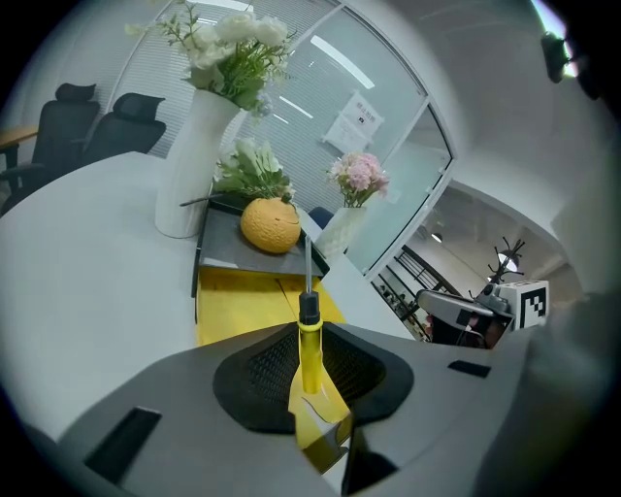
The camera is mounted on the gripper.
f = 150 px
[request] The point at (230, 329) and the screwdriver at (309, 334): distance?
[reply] about 11.2 cm
